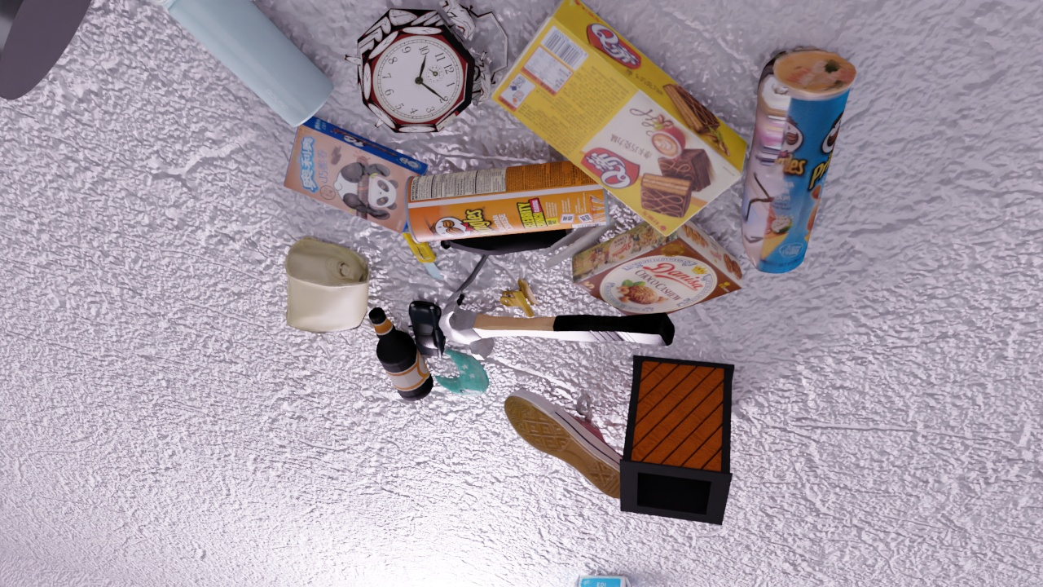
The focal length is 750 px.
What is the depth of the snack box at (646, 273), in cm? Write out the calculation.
Edge pixels: (588, 292), (721, 247)
True size across the view ≈ 16.6 cm
Apparent size = √((721 − 588)² + (292 − 247)²) = 140 px
Depth = focal length × true size ÷ apparent size = 750 × 16.6 ÷ 140 = 88.9 cm
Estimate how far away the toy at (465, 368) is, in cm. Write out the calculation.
Edge pixels: (446, 349), (484, 392)
True size across the view ≈ 8.9 cm
Apparent size = √((484 − 446)² + (392 − 349)²) = 57 px
Depth = focal length × true size ÷ apparent size = 750 × 8.9 ÷ 57 = 117.1 cm
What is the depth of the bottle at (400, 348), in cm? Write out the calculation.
Edge pixels: (373, 308), (423, 398)
True size across the view ≈ 15.5 cm
Apparent size = √((423 − 373)² + (398 − 308)²) = 103 px
Depth = focal length × true size ÷ apparent size = 750 × 15.5 ÷ 103 = 112.9 cm
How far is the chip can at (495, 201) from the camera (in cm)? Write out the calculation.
Edge pixels: (407, 210), (604, 190)
True size across the view ≈ 21.6 cm
Apparent size = √((604 − 407)² + (210 − 190)²) = 198 px
Depth = focal length × true size ÷ apparent size = 750 × 21.6 ÷ 198 = 81.8 cm
